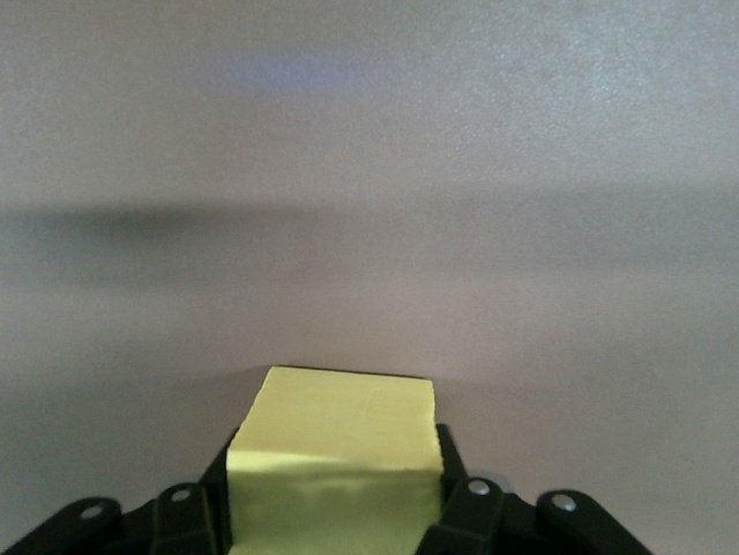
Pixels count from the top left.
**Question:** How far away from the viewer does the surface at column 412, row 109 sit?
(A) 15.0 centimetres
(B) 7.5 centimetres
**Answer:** (A)

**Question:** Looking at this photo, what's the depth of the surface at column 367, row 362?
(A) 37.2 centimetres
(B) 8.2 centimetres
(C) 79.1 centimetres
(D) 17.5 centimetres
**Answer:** (D)

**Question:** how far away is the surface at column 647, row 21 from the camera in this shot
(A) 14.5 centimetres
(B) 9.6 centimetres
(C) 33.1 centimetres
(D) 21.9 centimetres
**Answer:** (A)

